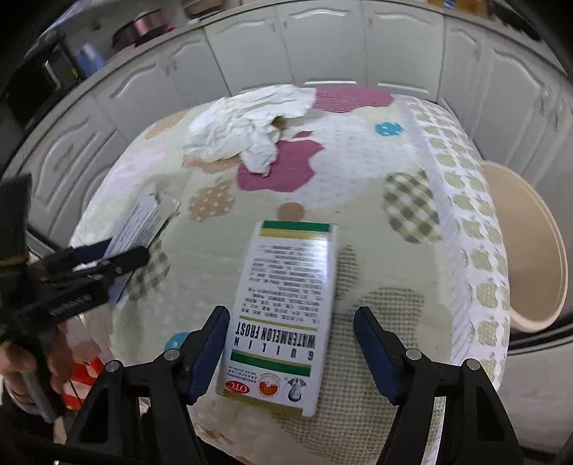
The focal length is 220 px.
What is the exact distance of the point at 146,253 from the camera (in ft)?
0.53

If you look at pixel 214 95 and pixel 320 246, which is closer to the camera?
pixel 320 246

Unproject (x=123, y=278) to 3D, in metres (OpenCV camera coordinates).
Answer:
(-0.147, 0.021, 0.158)

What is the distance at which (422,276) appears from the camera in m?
0.12

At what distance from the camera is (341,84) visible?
105.8 centimetres

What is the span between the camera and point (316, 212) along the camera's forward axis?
0.16 meters

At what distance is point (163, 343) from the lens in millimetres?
137

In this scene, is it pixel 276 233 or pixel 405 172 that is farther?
pixel 405 172

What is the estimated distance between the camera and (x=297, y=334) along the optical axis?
0.10m

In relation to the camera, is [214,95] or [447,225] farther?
[214,95]

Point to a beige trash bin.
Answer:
(530, 247)

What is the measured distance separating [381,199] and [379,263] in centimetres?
5.2

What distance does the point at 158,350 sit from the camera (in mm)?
135

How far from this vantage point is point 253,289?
116 millimetres

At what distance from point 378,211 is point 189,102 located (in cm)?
120.2

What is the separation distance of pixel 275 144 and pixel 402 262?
0.16 m

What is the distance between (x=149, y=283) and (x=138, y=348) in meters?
0.06

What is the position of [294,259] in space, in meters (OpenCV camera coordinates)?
(0.004, 0.003, 0.118)
